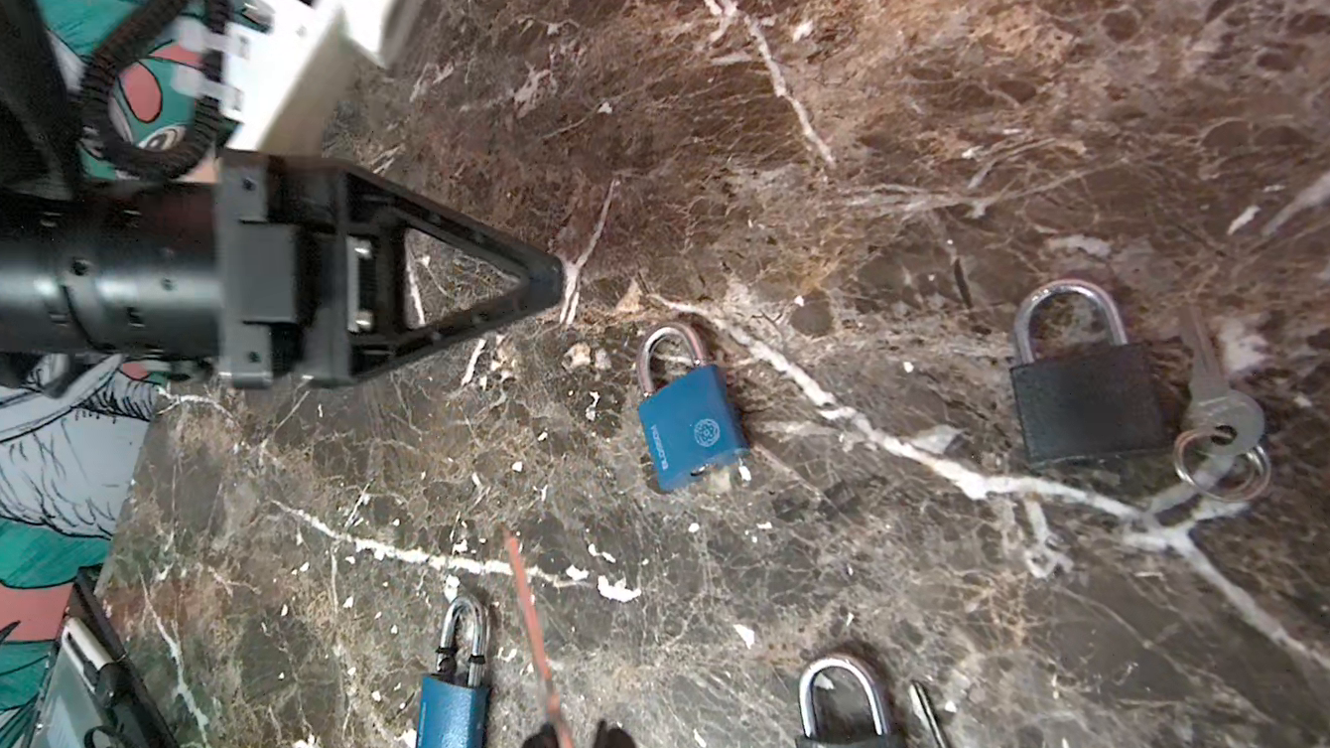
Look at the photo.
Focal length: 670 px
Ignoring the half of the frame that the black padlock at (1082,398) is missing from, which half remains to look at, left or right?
right

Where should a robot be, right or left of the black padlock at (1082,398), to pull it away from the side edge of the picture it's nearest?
left

